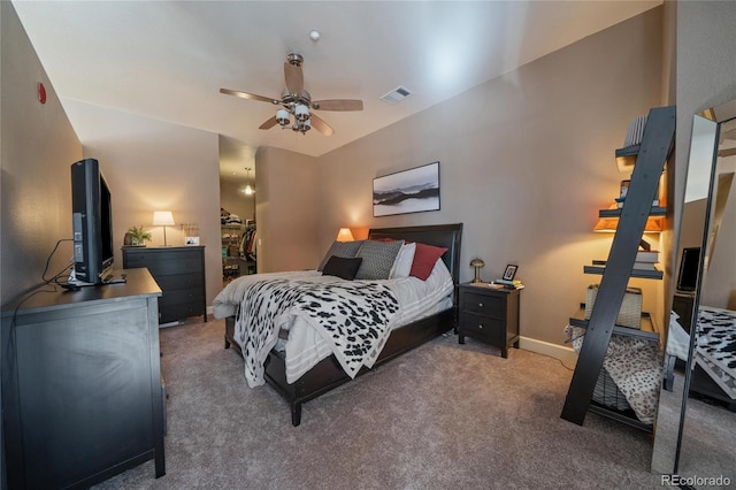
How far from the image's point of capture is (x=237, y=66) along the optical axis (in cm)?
263

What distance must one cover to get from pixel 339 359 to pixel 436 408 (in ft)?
2.42

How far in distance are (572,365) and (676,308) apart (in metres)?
1.36

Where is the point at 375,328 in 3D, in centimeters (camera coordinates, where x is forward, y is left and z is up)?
(206, -6, -64)

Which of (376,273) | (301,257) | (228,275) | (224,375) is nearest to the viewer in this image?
(224,375)

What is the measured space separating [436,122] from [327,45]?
168 cm

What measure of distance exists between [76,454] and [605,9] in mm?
4159

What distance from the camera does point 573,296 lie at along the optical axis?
2451 millimetres

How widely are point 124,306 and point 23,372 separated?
0.35 metres

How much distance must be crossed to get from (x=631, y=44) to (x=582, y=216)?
53.9 inches

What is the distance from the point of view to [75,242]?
1455mm

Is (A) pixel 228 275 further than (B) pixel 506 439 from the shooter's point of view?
Yes

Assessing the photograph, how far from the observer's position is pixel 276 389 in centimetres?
187

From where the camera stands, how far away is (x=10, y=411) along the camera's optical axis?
998 millimetres

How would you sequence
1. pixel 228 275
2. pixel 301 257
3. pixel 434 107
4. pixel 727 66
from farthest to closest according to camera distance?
1. pixel 228 275
2. pixel 301 257
3. pixel 434 107
4. pixel 727 66

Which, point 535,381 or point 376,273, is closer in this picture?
point 535,381

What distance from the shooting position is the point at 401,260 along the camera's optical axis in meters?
3.02

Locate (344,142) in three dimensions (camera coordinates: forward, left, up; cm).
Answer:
(475, 42, 183)

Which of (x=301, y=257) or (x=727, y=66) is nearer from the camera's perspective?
(x=727, y=66)

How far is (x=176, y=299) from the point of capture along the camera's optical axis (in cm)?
363

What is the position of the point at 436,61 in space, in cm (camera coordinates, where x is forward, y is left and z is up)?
(262, -67, 180)

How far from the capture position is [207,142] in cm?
432

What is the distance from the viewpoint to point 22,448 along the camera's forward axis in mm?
1020
